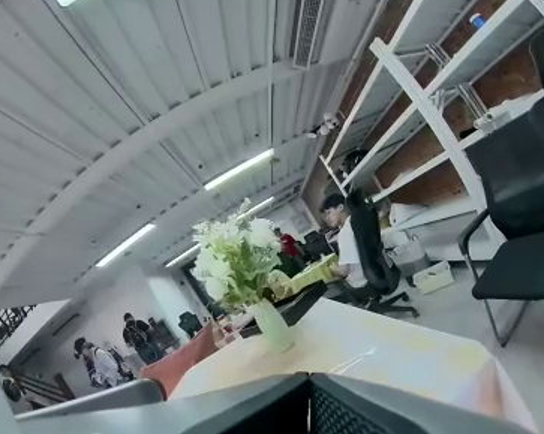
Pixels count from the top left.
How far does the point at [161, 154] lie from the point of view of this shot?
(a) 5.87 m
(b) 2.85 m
(b) 2.85 m

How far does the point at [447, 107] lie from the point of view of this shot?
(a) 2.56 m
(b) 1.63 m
(b) 1.63 m

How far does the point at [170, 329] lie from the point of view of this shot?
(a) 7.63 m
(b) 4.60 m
(b) 4.60 m

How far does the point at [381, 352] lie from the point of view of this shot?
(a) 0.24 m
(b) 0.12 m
(a) 0.24 m

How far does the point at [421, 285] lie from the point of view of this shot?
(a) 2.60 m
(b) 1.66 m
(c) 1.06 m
(b) 1.66 m

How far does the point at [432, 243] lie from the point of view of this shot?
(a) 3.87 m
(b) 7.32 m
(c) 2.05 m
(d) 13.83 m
(c) 2.05 m

